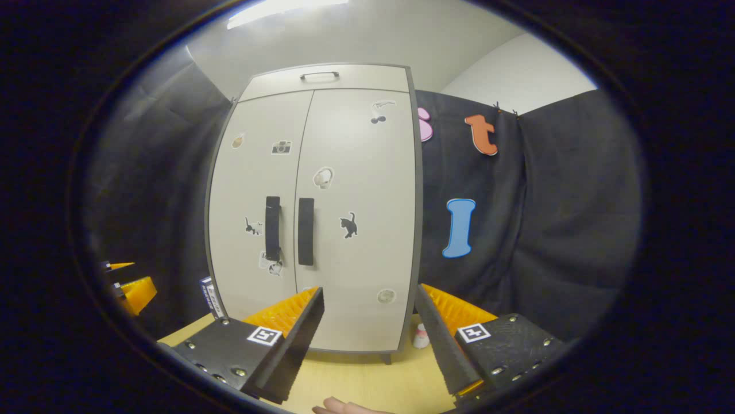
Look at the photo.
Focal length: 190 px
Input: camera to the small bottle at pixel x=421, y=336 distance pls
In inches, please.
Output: 20.5
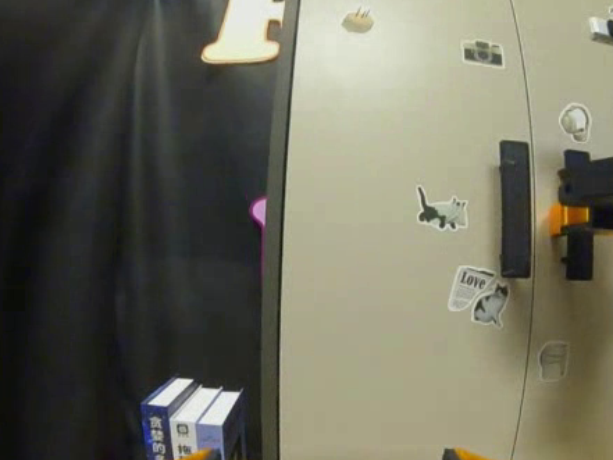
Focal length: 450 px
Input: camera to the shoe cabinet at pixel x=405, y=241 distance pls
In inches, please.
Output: 15.9
